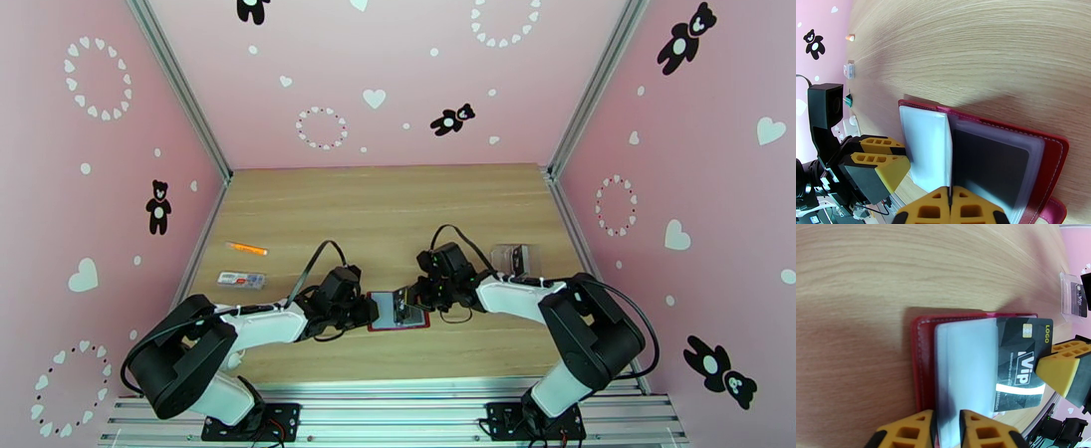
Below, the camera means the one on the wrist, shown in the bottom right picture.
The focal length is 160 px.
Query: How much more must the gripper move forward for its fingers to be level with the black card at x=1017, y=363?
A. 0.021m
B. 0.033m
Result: B
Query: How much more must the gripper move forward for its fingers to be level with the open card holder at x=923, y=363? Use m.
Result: 0.008m
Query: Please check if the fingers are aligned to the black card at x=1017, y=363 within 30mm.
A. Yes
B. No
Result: B
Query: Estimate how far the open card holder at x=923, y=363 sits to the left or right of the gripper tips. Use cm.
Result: 1.3cm left
